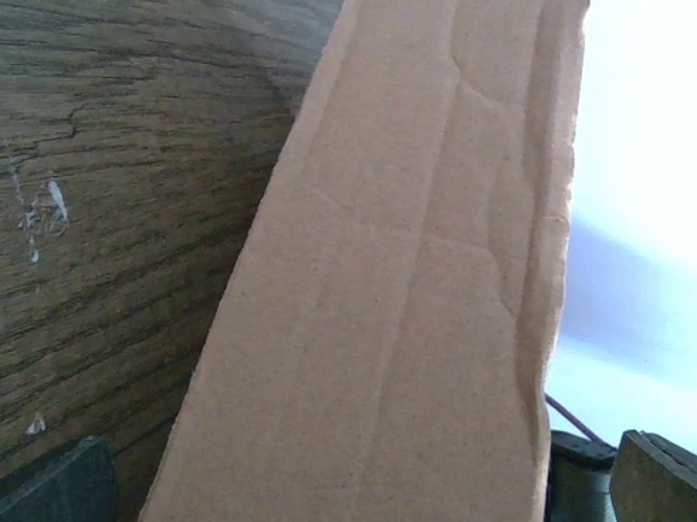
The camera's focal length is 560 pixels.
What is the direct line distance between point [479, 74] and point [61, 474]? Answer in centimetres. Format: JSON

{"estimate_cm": 10.3}

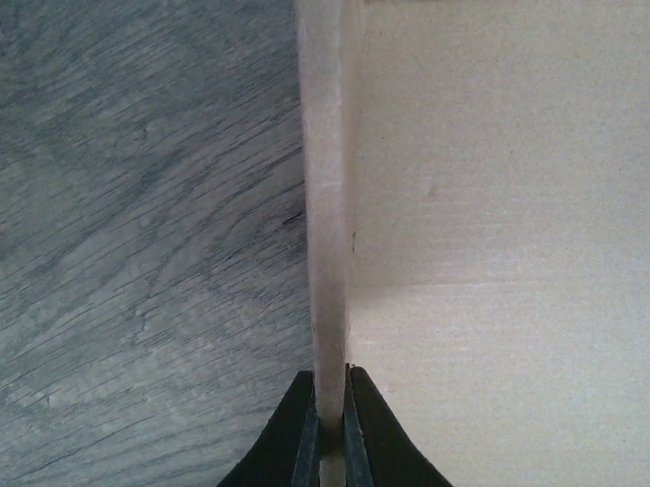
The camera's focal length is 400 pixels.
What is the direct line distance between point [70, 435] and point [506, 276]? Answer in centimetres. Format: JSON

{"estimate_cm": 19.4}

